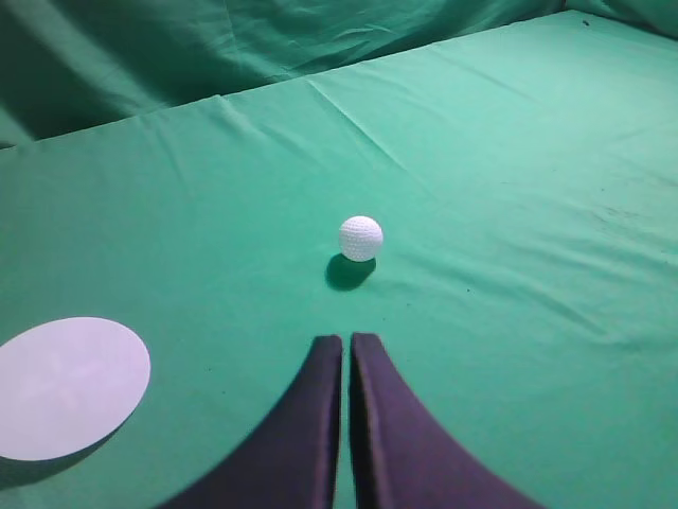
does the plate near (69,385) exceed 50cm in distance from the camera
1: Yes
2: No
2: No

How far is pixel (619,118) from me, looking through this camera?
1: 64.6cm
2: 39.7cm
1: 64.6cm

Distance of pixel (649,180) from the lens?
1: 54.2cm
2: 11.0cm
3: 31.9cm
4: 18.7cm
1: 54.2cm

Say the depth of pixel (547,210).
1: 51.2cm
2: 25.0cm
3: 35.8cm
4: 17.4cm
1: 51.2cm

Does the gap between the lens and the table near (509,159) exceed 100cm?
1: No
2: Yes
1: No

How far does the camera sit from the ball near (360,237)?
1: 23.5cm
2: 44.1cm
2: 44.1cm

